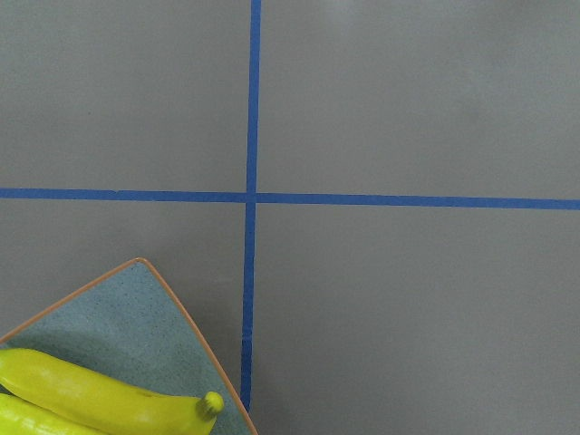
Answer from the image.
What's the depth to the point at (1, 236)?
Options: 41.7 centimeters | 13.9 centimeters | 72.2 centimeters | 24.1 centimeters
41.7 centimeters
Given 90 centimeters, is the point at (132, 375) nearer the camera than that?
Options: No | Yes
Yes
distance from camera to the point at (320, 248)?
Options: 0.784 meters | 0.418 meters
0.418 meters
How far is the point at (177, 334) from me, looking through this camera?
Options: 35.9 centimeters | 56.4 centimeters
35.9 centimeters
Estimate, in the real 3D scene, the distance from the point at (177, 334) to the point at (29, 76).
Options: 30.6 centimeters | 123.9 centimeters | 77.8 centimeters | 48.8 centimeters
30.6 centimeters
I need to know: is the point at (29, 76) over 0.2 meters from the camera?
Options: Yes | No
Yes
